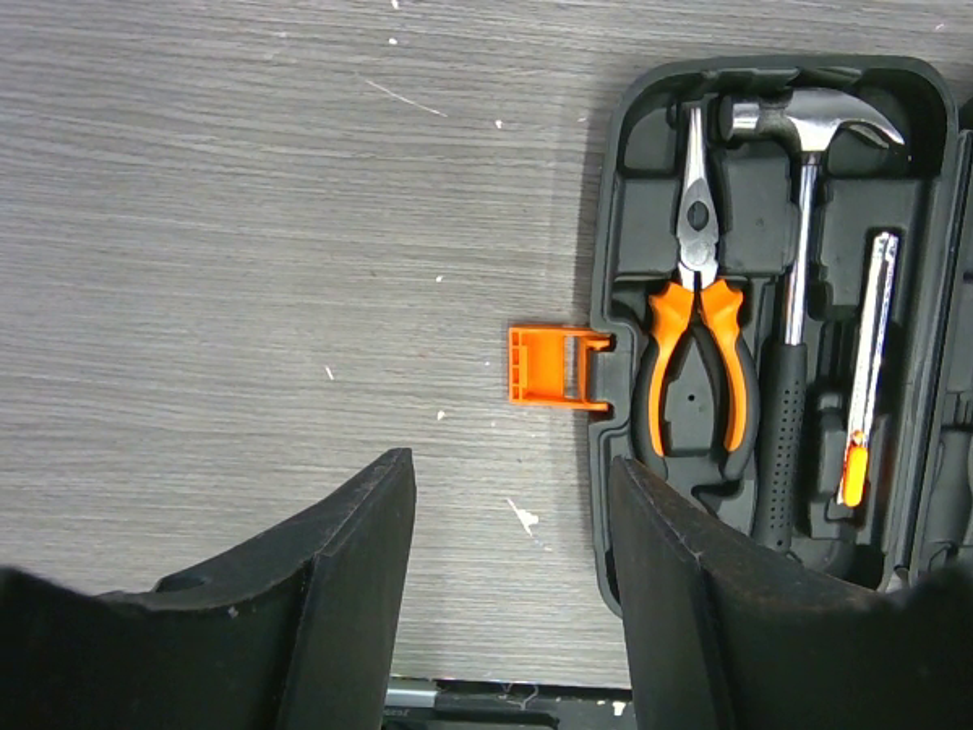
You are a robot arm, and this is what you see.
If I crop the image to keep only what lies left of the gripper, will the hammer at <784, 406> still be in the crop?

no

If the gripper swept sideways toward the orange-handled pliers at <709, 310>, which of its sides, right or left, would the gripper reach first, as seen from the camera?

left

